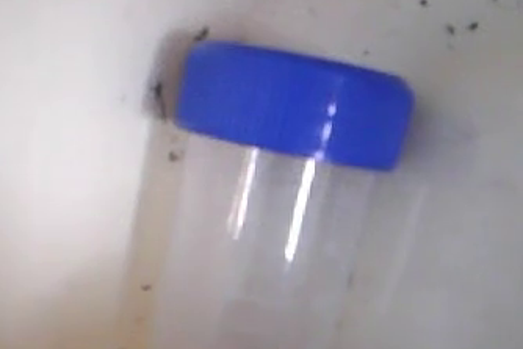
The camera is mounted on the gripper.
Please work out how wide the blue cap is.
Approx. 13 millimeters
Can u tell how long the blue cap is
Approx. 33 millimeters
